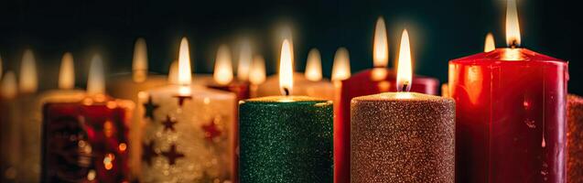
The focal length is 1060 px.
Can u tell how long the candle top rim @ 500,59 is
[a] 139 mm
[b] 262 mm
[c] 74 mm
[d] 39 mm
c
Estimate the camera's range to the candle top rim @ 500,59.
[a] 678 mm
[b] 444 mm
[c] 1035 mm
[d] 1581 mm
a
